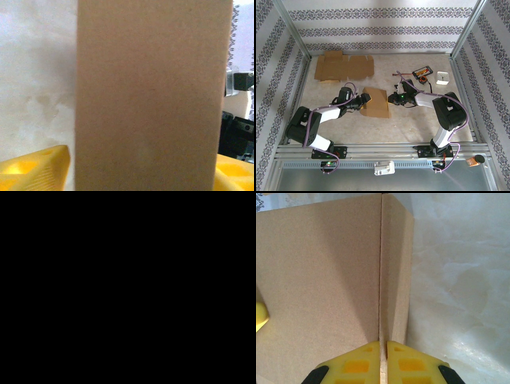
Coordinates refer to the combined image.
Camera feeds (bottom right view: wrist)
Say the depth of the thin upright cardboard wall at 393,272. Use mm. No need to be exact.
88 millimetres
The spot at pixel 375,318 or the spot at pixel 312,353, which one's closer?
the spot at pixel 375,318
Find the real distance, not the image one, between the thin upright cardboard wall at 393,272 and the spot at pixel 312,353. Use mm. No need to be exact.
91 millimetres
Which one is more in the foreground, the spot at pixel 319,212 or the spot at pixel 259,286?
the spot at pixel 319,212
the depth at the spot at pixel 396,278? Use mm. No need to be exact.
93 millimetres
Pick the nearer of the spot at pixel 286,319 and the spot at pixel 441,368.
the spot at pixel 441,368
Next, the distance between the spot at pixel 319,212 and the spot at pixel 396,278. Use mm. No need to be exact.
63 millimetres
